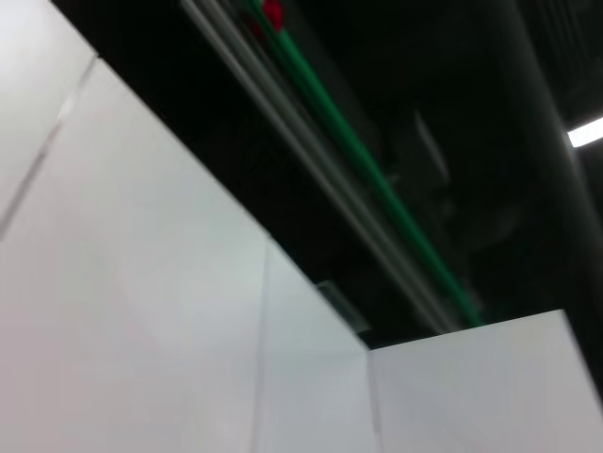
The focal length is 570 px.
How much deeper does the surface at column 529, row 208 sit in the image than the surface at column 89, row 352?

226.2cm

Looking at this photo, would you say the surface at column 237, row 113 is nearer to the camera than the surface at column 36, row 57? Answer yes or no.

no

How far away from the viewer does the surface at column 187, row 176 sit?

69.2cm

How far away from the viewer does the surface at column 65, row 393 sit?

45.2cm

depth of the surface at column 135, row 69

173.9cm

